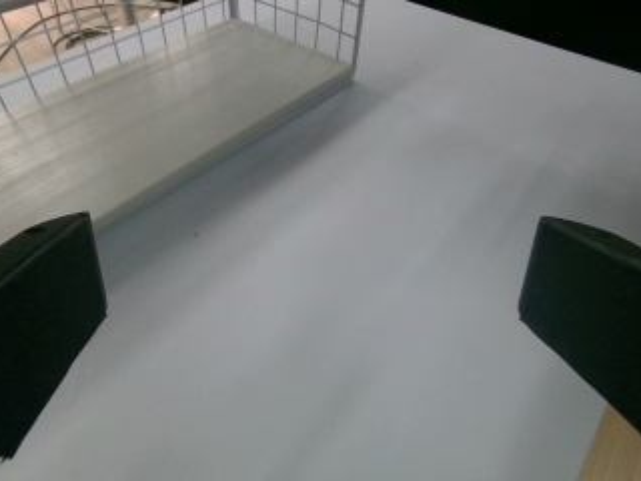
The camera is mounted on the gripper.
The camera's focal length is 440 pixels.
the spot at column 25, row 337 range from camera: 2.5 inches
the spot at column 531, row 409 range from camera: 8.2 inches
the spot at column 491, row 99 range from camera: 15.3 inches
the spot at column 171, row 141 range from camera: 11.7 inches
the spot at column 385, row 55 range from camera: 17.0 inches
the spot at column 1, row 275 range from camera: 2.4 inches
